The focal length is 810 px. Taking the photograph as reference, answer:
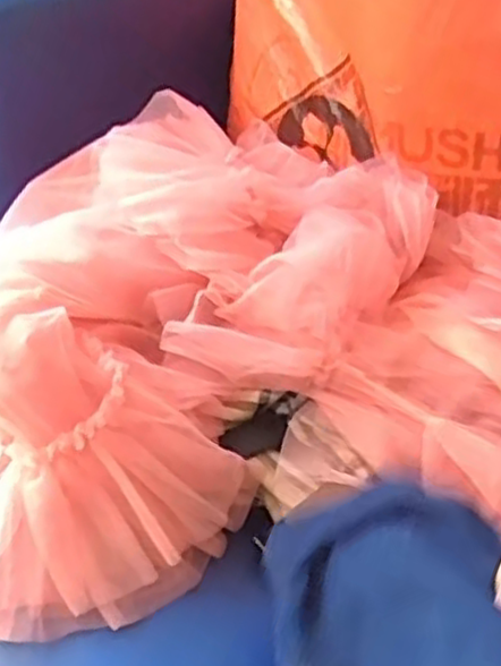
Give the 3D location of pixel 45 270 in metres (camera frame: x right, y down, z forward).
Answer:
(-0.125, -0.037, 0.511)

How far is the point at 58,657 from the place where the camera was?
0.456 meters

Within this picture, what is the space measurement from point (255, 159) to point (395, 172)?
4.71 inches

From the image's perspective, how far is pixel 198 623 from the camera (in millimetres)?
470

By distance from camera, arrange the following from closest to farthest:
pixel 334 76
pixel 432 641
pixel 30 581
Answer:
pixel 432 641
pixel 30 581
pixel 334 76

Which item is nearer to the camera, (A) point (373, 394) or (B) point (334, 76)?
(A) point (373, 394)

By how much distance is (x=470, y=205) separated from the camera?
59.1 cm

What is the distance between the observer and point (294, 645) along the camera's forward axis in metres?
0.382

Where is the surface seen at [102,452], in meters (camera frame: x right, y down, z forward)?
(-0.087, 0.071, 0.473)

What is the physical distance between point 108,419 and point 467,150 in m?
0.306

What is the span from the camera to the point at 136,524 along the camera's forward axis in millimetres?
477

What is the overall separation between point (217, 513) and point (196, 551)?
27 mm

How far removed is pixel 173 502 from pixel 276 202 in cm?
22.5

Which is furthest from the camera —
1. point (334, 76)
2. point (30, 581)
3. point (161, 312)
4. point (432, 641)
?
point (334, 76)

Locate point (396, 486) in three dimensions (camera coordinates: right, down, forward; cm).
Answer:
(8.7, 9.2, 47.6)

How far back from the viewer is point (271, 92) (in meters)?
0.727

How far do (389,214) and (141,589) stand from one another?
307mm

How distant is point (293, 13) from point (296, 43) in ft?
0.079

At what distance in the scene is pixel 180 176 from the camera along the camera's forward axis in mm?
583

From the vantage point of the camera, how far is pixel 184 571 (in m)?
0.490

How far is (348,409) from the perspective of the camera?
0.511 meters
